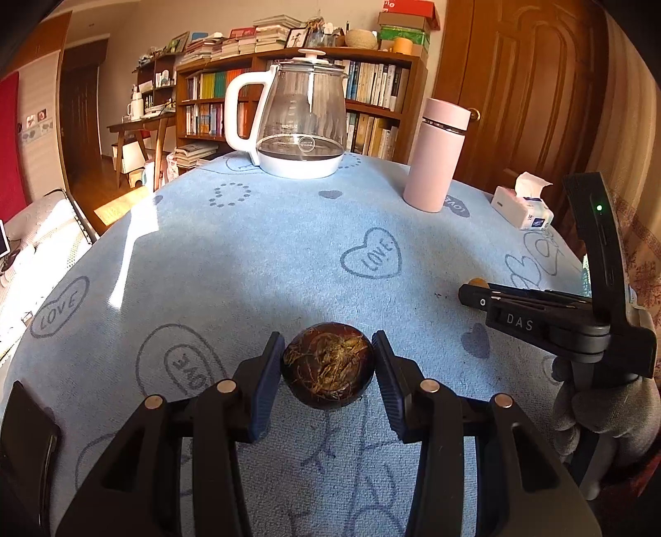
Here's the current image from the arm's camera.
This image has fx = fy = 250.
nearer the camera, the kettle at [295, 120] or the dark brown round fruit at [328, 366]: dark brown round fruit
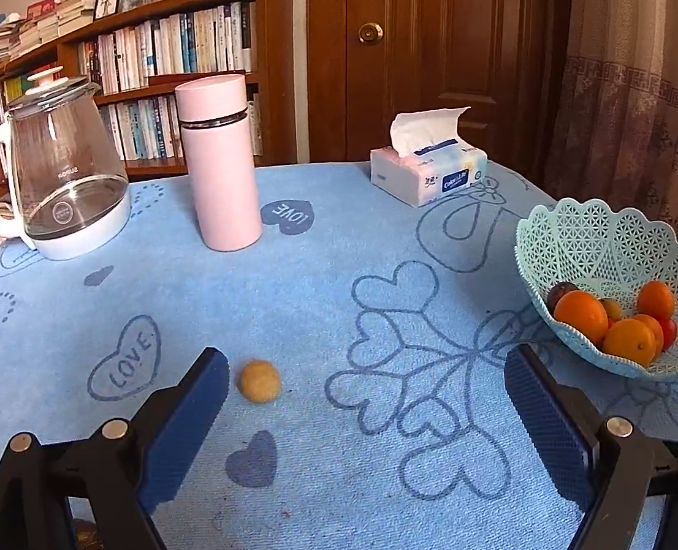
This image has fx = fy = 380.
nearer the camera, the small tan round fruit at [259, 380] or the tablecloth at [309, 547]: tablecloth
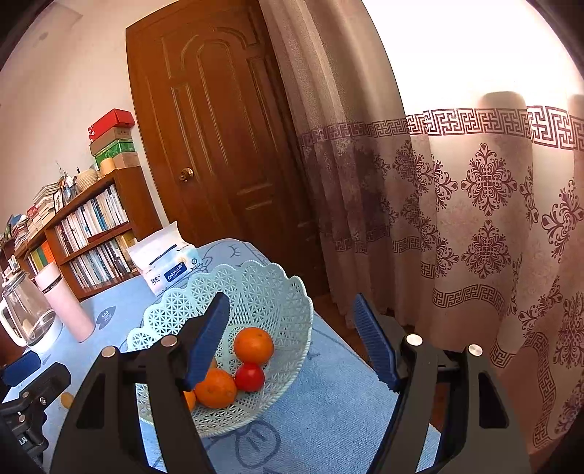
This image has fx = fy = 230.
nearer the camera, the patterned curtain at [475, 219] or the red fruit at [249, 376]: red fruit
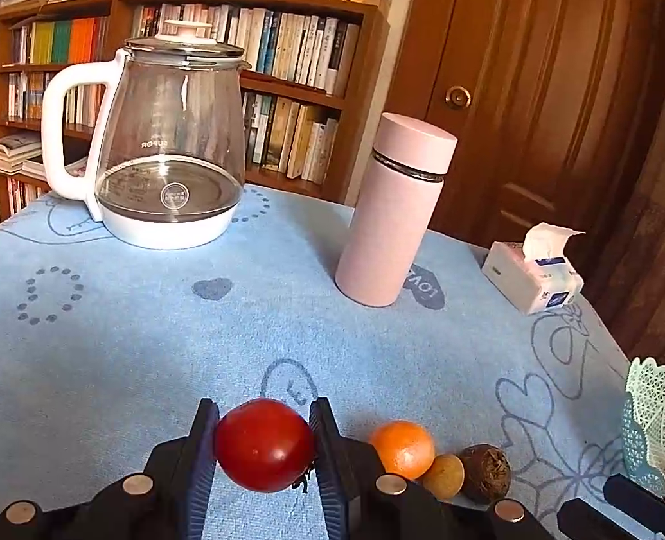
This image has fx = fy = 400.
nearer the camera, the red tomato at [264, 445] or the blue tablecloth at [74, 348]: red tomato
